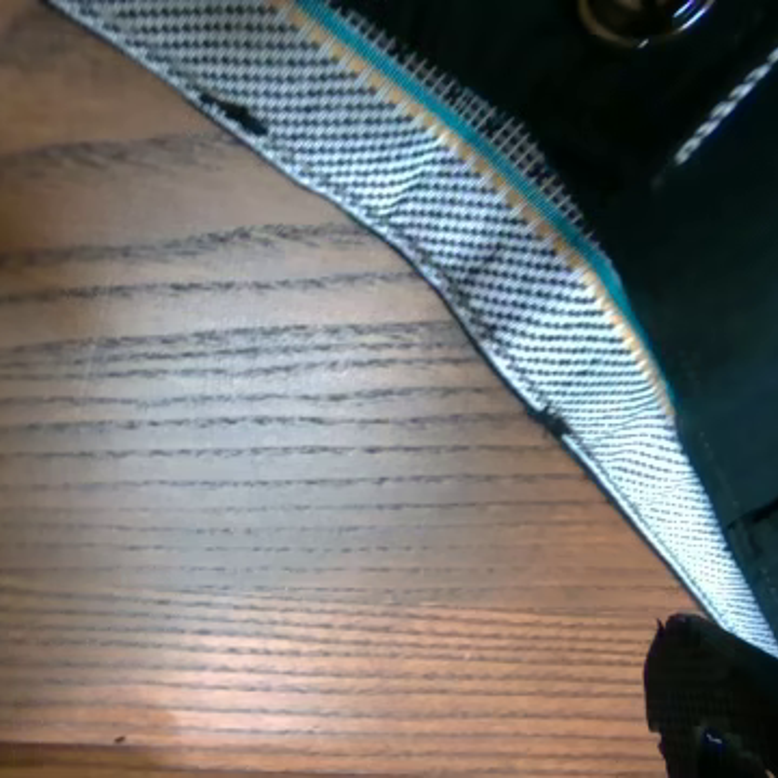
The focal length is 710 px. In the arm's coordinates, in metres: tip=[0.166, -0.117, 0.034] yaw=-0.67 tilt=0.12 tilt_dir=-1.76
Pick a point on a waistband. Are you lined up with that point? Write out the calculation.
Waistband: at (495, 217)
Where the gripper would land: (306, 434)
Error right in the picture: about 0.030 m
Error up in the picture: about 0.044 m
Picture right, in the arm's axes = (cos(yaw), sin(yaw)) = (cos(-0.67), sin(-0.67)) = (0.784, -0.621)
Picture up, in the arm's axes = (-sin(yaw), cos(yaw)) = (0.621, 0.784)
Move = error right * picture right + error up * picture up = 0.030 * (0.784, -0.621) + 0.044 * (0.621, 0.784) = (0.051, 0.016) m
Goal = tip + move = (0.166, -0.117) + (0.051, 0.016) = (0.217, -0.101) m
Length of the move = sqrt(0.051^2 + 0.016^2) = 0.053 m
Lined up (within 0.02 m)? 0.053 >= 0.02, so no
